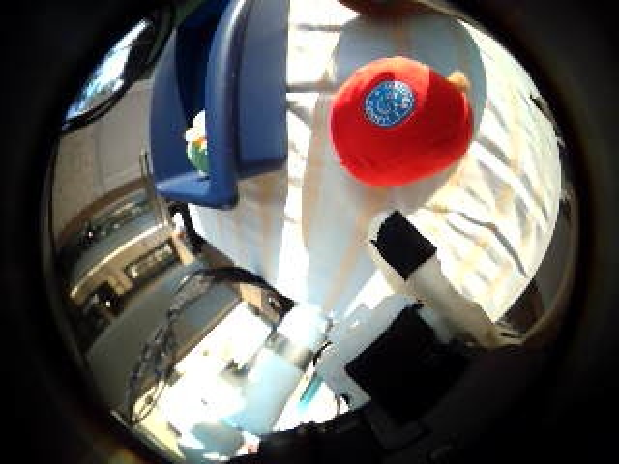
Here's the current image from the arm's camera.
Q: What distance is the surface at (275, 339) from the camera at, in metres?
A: Close to 0.236 metres.
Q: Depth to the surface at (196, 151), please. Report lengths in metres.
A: 0.107 metres or so.
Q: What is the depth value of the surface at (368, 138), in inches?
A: Around 2.4 inches.
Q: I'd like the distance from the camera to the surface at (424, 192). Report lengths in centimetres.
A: The depth is 10.2 centimetres.
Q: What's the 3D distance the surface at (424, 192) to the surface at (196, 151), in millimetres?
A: ~210 millimetres
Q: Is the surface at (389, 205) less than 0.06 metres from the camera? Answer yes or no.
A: No
